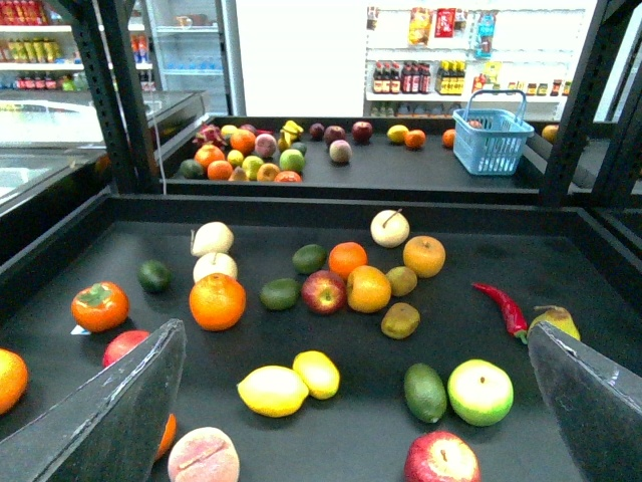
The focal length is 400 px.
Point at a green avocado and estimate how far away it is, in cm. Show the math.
Pixel: (425, 393)
Edge pixels: (417, 364), (432, 423)
Apparent size = √((432 − 417)² + (423 − 364)²) = 61 px
True size ≈ 8.3 cm
Distance from the camera = focal length × true size / apparent size = 400 × 8.3 / 61 = 54.4 cm
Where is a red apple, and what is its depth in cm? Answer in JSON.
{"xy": [440, 459], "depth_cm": 43.8}
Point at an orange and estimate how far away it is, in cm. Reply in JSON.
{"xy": [218, 300], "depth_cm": 67.2}
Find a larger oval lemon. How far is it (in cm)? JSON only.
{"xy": [271, 391], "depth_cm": 53.7}
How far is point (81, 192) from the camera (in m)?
1.053
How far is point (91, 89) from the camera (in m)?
0.933
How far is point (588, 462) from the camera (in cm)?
8.1
